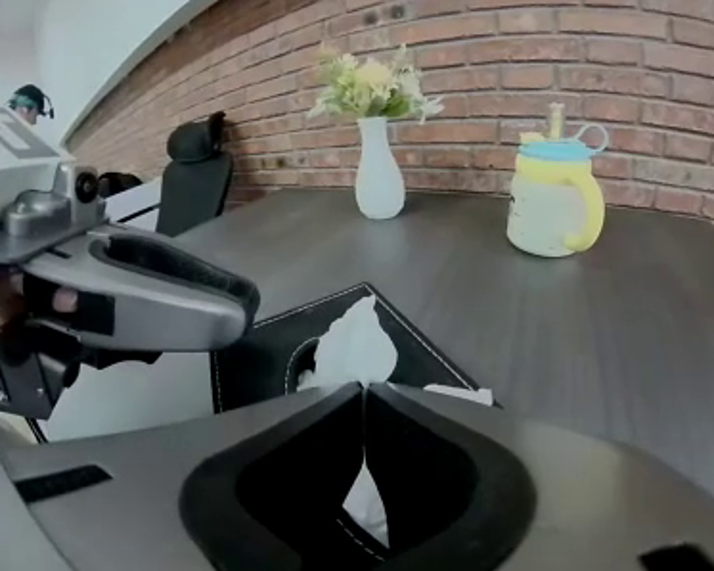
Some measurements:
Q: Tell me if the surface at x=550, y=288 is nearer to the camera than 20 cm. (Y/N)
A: N
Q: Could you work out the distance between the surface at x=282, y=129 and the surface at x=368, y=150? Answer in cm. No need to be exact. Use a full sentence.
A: The surface at x=282, y=129 and the surface at x=368, y=150 sit about 46 cm from each other.
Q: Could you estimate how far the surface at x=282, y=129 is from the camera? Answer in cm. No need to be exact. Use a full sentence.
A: The range from the camera to the surface at x=282, y=129 is 83 cm.
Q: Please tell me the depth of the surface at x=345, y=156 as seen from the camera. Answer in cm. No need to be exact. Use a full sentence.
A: The depth of the surface at x=345, y=156 is 77 cm.
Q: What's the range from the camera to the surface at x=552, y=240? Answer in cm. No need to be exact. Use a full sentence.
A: The distance between the lens and the surface at x=552, y=240 is 36 cm.
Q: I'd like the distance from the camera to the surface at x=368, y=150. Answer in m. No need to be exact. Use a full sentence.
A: The camera sees the surface at x=368, y=150 at a depth of 0.53 m.
